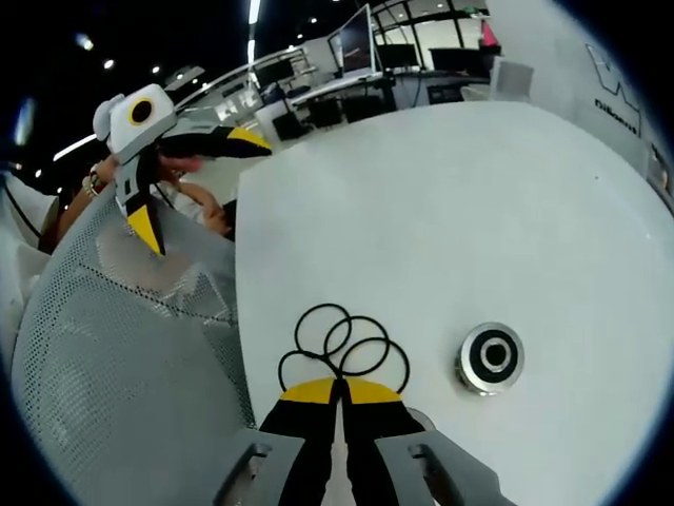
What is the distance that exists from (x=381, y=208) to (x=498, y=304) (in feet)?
0.476

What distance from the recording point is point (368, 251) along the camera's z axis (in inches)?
7.42

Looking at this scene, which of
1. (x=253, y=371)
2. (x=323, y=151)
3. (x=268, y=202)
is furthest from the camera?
(x=323, y=151)

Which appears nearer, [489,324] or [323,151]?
[489,324]

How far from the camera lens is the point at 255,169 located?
42.5 cm

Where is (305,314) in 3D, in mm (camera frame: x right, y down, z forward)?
(-26, 35, 166)

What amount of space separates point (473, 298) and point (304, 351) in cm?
12.4

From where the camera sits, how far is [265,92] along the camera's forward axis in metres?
2.752

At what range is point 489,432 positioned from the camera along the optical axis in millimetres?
79

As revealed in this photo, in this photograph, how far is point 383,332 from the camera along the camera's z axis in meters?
0.140

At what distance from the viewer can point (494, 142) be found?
26.6cm

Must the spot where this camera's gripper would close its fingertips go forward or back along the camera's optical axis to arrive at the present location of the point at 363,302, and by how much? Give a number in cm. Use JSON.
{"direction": "forward", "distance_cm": 3.4}

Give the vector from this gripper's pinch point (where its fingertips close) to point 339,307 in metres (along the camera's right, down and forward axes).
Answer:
(-0.004, -0.034, 0.036)

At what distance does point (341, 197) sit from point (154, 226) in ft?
0.653

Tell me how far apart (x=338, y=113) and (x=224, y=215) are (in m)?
3.012

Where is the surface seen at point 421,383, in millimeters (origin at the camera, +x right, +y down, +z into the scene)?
(49, 68, 114)

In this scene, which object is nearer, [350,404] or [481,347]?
[350,404]

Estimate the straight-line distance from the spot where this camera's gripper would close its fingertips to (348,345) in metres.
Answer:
0.020

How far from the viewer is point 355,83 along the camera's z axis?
43.0 cm

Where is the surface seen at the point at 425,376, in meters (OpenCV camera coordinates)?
(0.052, 0.065, 0.115)

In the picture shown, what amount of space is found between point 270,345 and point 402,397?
103 millimetres

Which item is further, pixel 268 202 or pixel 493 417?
pixel 268 202

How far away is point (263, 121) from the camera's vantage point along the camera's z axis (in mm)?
2972

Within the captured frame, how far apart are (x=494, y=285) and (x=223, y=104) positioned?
5656 millimetres

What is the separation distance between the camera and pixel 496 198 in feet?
0.613

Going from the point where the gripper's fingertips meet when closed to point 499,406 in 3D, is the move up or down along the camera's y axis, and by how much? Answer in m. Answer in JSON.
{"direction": "down", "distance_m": 0.019}

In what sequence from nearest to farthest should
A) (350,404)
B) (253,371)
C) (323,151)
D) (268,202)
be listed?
(350,404), (253,371), (268,202), (323,151)
